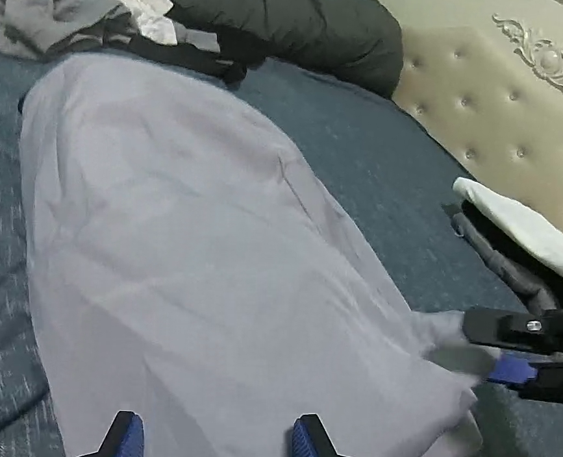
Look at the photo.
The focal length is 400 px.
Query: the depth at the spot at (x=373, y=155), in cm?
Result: 67.8
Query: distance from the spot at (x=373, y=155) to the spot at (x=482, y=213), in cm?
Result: 20.7
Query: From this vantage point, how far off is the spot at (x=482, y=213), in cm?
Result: 58.1
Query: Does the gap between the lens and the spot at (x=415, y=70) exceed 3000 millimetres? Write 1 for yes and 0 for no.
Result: 0
